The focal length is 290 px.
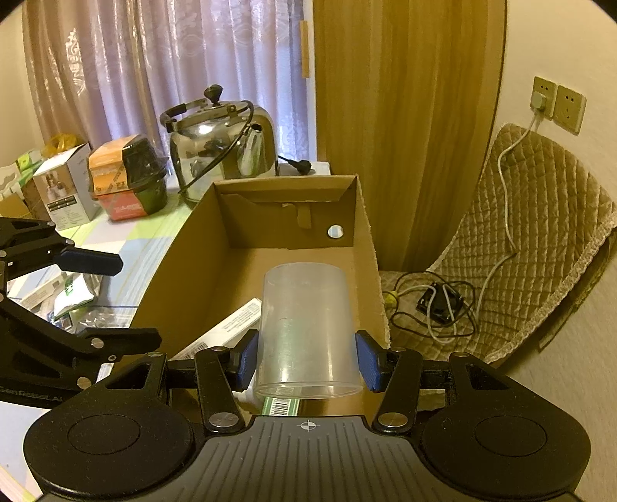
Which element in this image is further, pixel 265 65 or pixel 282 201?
pixel 265 65

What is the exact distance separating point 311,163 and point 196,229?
451mm

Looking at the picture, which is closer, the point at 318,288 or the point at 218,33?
the point at 318,288

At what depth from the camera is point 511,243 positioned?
0.531m

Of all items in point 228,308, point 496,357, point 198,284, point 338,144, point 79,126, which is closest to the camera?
point 198,284

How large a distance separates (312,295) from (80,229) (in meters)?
0.747

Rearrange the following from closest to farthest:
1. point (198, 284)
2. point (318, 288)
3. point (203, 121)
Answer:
1. point (318, 288)
2. point (198, 284)
3. point (203, 121)

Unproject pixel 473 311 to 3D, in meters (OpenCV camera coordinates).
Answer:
(0.446, 0.119, 0.680)

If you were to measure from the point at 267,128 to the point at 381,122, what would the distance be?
319mm

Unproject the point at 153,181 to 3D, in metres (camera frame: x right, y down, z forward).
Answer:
(-0.326, -0.179, 0.524)

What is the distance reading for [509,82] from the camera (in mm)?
495

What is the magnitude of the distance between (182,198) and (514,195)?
0.779 m

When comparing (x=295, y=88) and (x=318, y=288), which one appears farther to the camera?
(x=295, y=88)

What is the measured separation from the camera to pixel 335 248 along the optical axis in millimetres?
468

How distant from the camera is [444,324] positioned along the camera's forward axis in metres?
0.718

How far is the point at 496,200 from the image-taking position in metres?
0.591

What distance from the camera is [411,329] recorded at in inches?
29.43

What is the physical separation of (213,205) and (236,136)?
151 millimetres

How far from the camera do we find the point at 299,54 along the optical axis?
1156 mm

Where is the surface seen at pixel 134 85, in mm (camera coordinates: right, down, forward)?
(-944, -982, 1117)

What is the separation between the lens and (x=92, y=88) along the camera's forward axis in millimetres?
1083

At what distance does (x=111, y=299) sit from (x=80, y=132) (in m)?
1.669

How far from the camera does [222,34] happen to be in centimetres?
105.0
